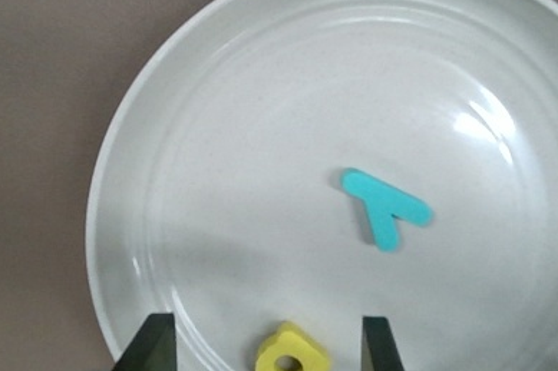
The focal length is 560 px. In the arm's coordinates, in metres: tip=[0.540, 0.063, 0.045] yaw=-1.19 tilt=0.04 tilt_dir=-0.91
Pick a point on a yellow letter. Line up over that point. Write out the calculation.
Yellow letter: at (289, 358)
Where the gripper would land: (273, 288)
Gap right in the image ≈ 0.005 m
Gap up in the image ≈ -0.028 m
Image right, in the arm's axes = (cos(yaw), sin(yaw)) = (cos(-1.19), sin(-1.19)) = (0.372, -0.928)
Image up, in the arm's axes = (-sin(yaw), cos(yaw)) = (0.928, 0.372)
Move = gap right × image right + gap up × image up = 0.005 × (0.372, -0.928) + (-0.028) × (0.928, 0.372) = (-0.024, -0.015) m
Goal = tip + move = (0.540, 0.063) + (-0.024, -0.015) = (0.516, 0.048) m
Distance to move = √((-0.024)² + (-0.015)²) = 0.028 m
Already lined up (within 0.02 m)? 0.028 ≥ 0.02, so no
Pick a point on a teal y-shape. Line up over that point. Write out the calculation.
Teal y-shape: at (388, 205)
Where the gripper would land: (273, 288)
Gap right in the image ≈ 0.042 m
Gap up in the image ≈ 0.033 m
Image right, in the arm's axes = (cos(yaw), sin(yaw)) = (cos(-1.19), sin(-1.19)) = (0.372, -0.928)
Image up, in the arm's axes = (-sin(yaw), cos(yaw)) = (0.928, 0.372)
Move = gap right × image right + gap up × image up = 0.042 × (0.372, -0.928) + 0.033 × (0.928, 0.372) = (0.046, -0.027) m
Goal = tip + move = (0.540, 0.063) + (0.046, -0.027) = (0.586, 0.036) m
Distance to move = √(0.046² + (-0.027)²) = 0.053 m
Already lined up (within 0.02 m)? 0.053 ≥ 0.02, so no
